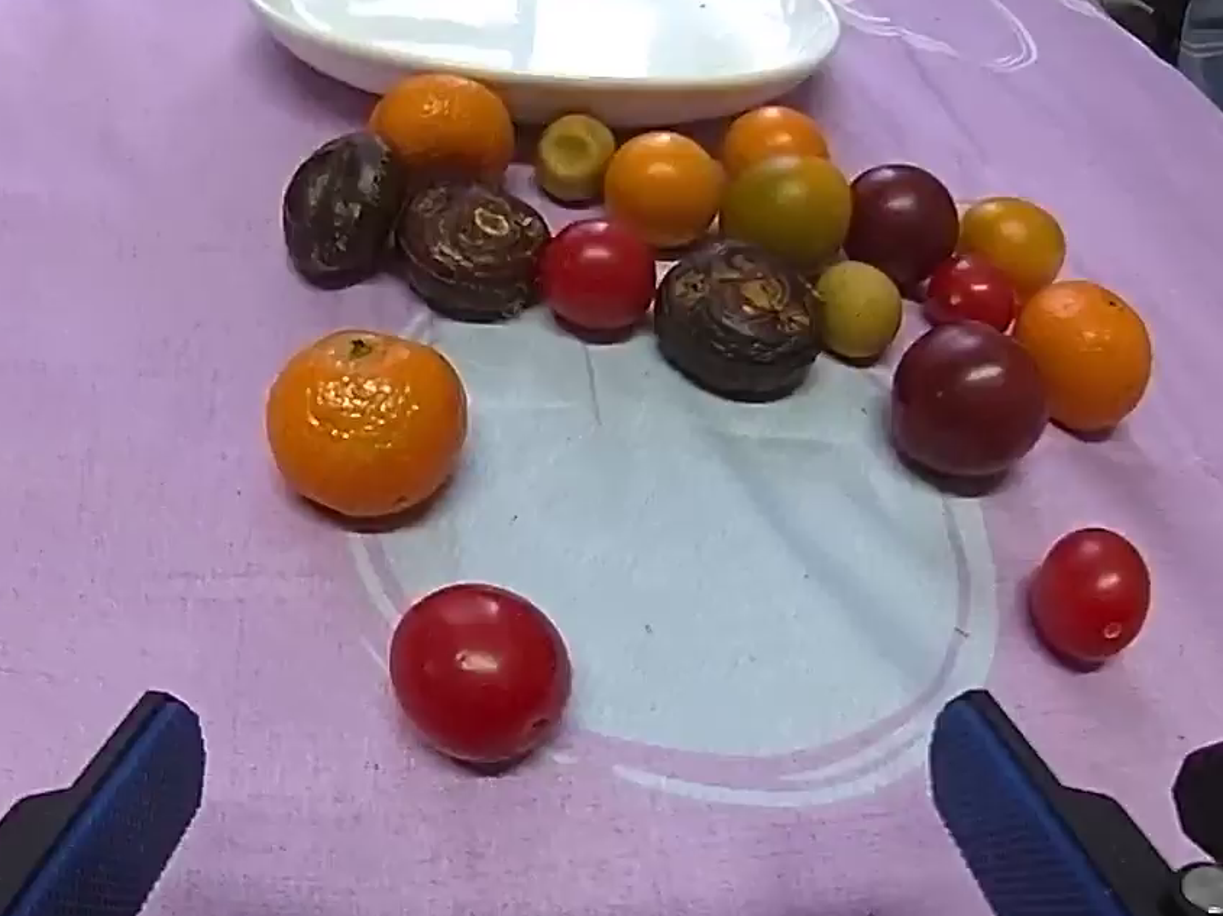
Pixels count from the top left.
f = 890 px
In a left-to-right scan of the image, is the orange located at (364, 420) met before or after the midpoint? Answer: Before.
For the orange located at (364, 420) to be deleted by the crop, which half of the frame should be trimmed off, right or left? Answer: Left.
